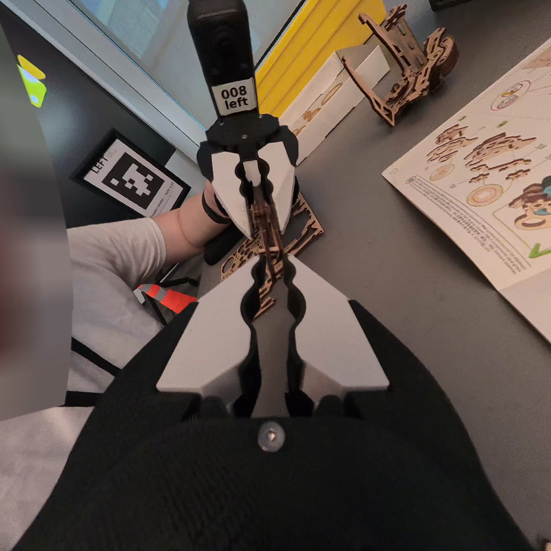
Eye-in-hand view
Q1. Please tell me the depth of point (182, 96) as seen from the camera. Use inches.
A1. 94.6 inches

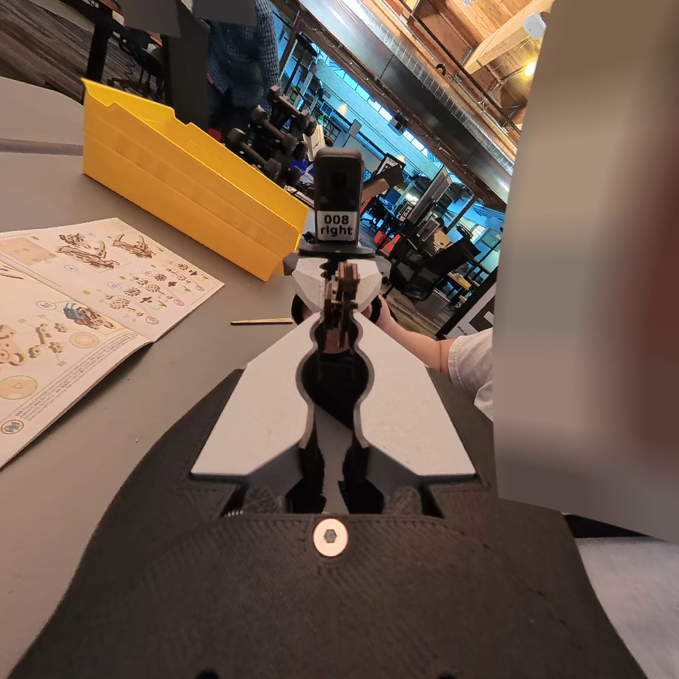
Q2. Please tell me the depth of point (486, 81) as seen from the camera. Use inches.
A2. 191.9 inches

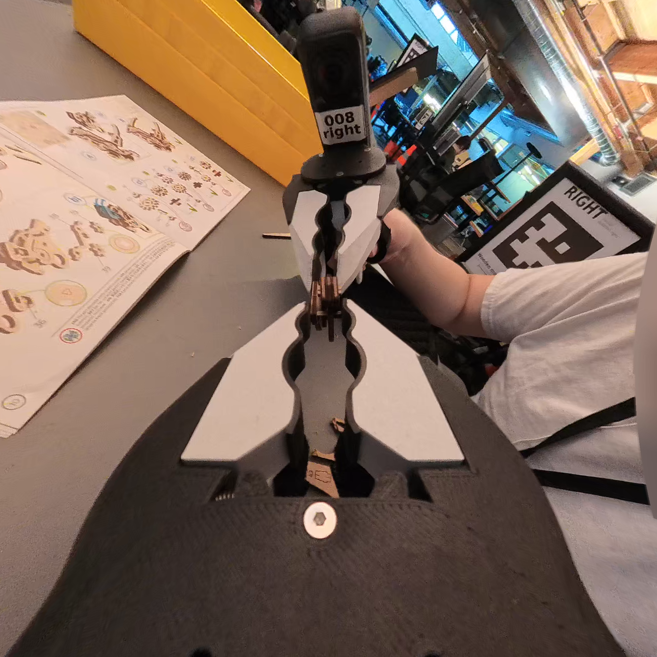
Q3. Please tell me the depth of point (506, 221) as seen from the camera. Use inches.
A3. 27.3 inches

